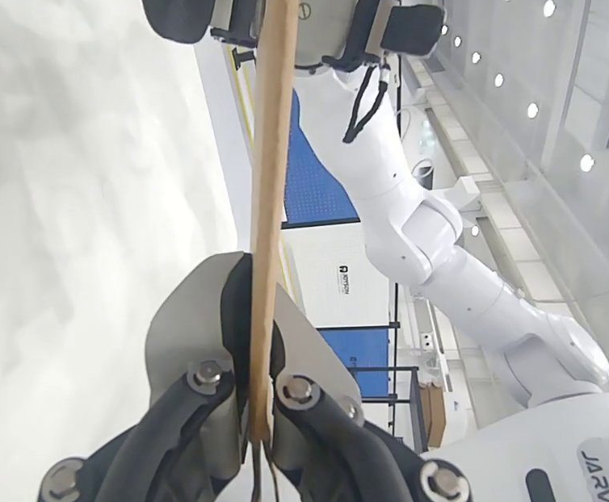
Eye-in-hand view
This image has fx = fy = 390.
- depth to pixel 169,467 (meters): 0.07
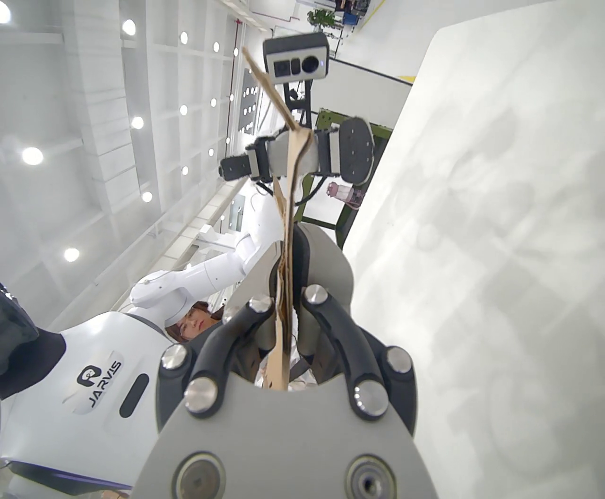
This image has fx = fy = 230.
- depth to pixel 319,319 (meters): 0.08
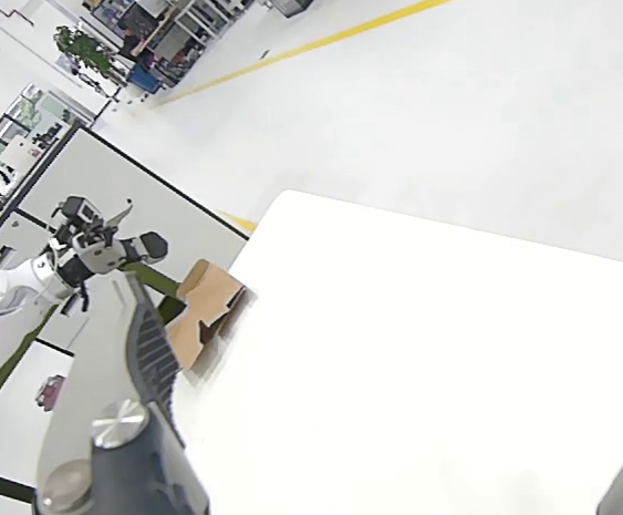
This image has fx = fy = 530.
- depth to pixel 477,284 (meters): 0.45
